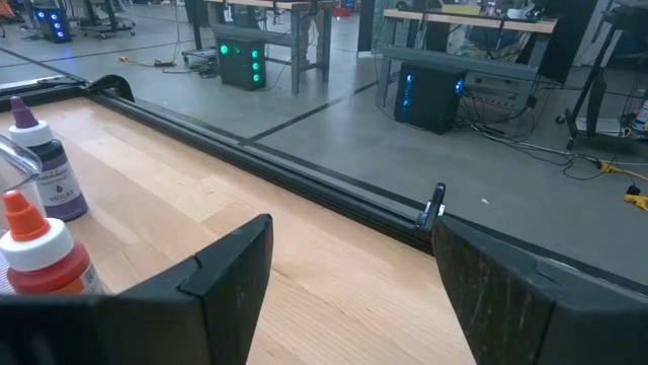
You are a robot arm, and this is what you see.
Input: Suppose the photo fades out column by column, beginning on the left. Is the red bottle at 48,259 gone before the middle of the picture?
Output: Yes.
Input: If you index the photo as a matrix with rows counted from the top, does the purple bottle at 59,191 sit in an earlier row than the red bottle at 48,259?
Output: Yes.
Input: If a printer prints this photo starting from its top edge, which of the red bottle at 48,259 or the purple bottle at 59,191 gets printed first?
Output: The purple bottle.
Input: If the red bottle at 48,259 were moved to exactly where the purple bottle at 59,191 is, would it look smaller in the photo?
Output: Yes.
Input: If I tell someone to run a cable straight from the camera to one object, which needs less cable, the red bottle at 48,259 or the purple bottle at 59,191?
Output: The red bottle.
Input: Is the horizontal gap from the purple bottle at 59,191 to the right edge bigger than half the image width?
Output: Yes.
